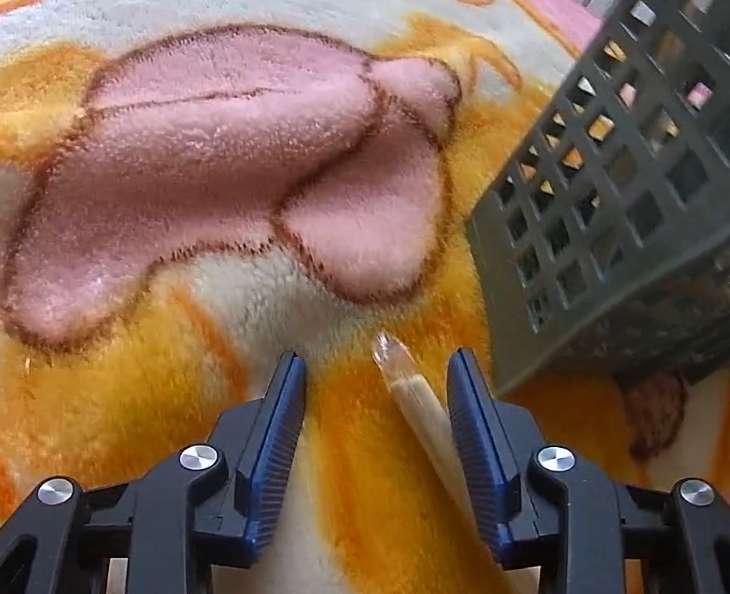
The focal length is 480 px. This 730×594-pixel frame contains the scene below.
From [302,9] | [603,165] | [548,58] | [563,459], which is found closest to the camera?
[563,459]

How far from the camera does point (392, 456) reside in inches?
4.66

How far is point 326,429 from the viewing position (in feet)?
0.380

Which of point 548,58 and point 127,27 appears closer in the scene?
point 127,27

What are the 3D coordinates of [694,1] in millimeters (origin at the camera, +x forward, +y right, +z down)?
(74, 74, -63)

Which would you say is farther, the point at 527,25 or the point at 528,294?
the point at 527,25

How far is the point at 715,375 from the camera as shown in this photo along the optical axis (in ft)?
0.601

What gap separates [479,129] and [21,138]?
0.574 feet

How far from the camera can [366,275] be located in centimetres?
14.1

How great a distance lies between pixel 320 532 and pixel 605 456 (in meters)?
0.097

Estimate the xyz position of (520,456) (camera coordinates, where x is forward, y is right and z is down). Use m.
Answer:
(0.082, 0.028, 0.030)

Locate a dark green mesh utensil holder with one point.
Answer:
[674, 195]

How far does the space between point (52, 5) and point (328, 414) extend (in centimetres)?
20.1

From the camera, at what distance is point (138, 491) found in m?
0.070

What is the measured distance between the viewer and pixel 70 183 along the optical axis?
112 millimetres

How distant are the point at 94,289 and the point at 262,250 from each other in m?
0.047

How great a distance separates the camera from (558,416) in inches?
5.55

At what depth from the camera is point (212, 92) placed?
0.154 metres
